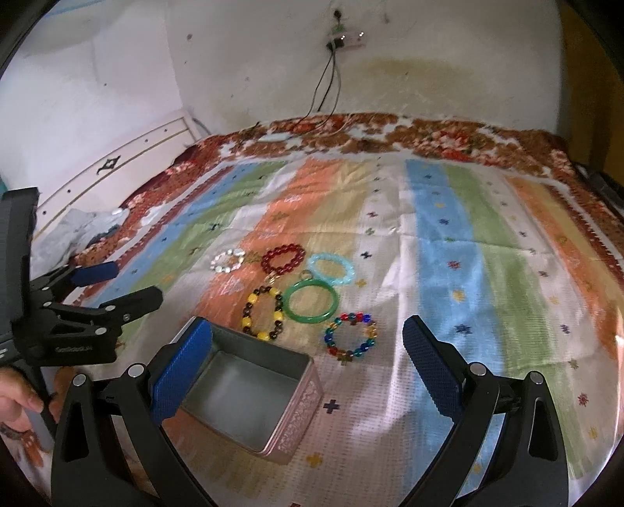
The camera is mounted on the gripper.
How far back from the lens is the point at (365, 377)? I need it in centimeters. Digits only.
21.6
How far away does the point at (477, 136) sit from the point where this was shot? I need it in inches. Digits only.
27.7
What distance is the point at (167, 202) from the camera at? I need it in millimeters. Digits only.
689
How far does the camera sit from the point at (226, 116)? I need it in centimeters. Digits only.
110.6
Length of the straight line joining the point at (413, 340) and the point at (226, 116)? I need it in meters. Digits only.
1.394
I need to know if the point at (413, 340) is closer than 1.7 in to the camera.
nope
